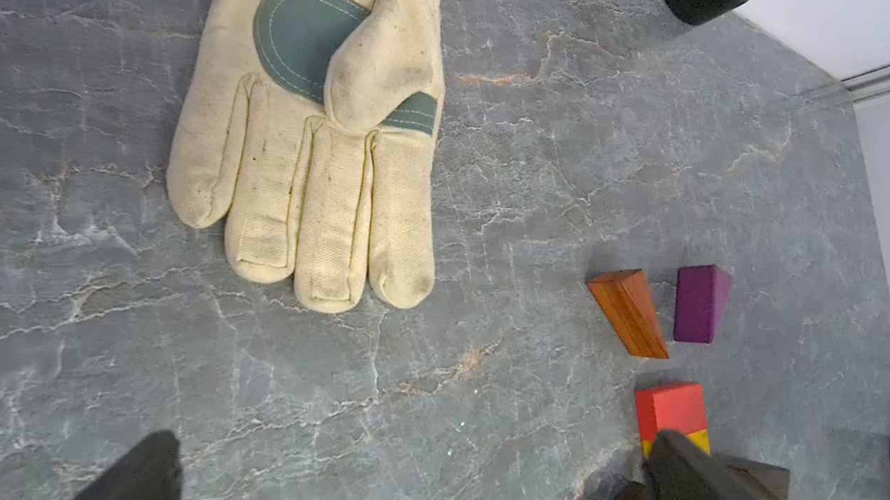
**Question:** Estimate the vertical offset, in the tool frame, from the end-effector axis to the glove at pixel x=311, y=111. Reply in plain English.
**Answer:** The up/down offset of the glove from the tool axis, in the end effector's frame, is 10 mm up.

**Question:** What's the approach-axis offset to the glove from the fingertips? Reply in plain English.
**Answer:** Along the gripper's pointing direction, the glove lies ahead of the fingertips by 176 mm.

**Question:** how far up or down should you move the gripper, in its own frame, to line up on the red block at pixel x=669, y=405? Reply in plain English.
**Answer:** The TCP, moving up or down in the end effector's frame to center on the red block at pixel x=669, y=405, needs to go 192 mm down.

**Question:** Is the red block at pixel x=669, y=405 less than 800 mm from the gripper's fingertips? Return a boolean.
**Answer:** True

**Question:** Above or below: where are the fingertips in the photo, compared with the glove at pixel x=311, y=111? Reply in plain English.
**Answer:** In the photo, the fingertips are below the glove at pixel x=311, y=111.

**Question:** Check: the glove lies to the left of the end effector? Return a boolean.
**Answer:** True

